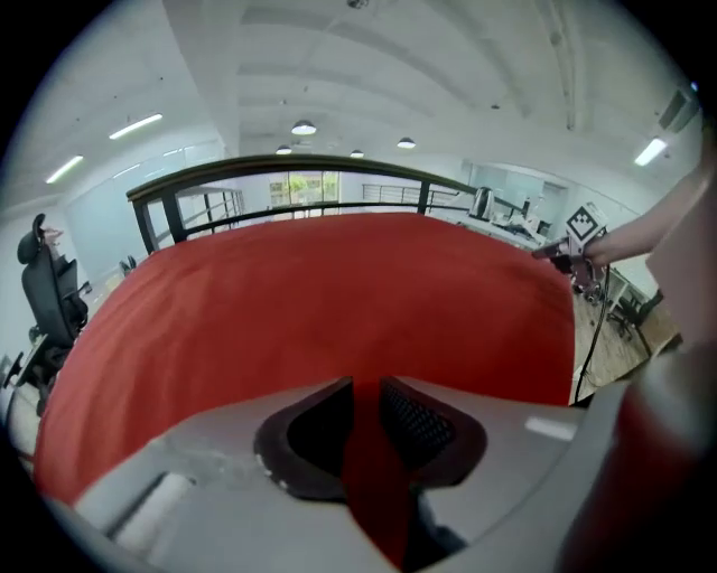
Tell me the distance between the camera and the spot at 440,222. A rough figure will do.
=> 28 inches
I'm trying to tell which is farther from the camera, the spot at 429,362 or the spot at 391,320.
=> The spot at 391,320
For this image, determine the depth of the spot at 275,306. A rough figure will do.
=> 7 inches
